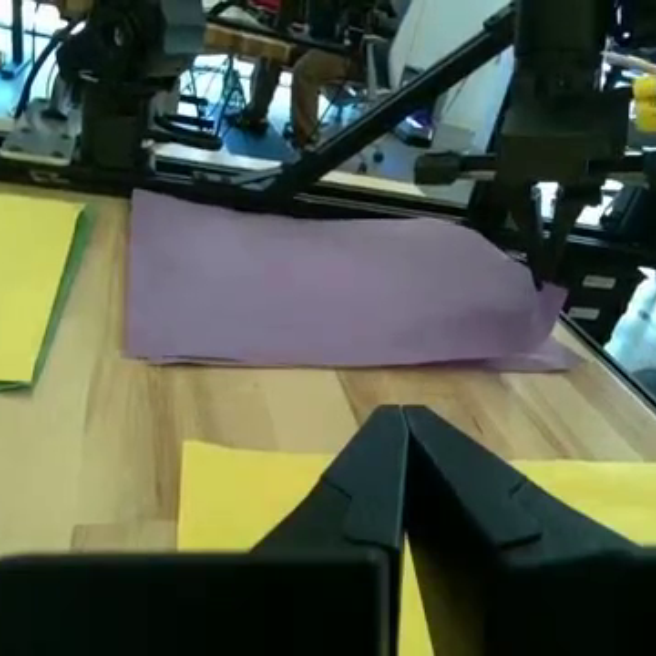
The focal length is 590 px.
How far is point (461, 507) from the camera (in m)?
0.070
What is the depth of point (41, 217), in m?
0.423
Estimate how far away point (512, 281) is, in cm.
53.7
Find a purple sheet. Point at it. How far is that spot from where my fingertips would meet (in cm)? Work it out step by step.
Where the fingertips would meet: at (410, 436), depth ~ 11.0 cm
Purple sheet: at (261, 290), depth ~ 41.6 cm
Forward = object depth - fingertip depth = 41.6 - 11.0 = 30.6 cm
Right of the fingertips ~ -7.6 cm
Down from the fingertips ~ -4.9 cm
Distance = sqrt(forward**2 + right**2 + down**2) = sqrt(30.6**2 + (-7.6)**2 + (-4.9)**2) = 31.9 cm
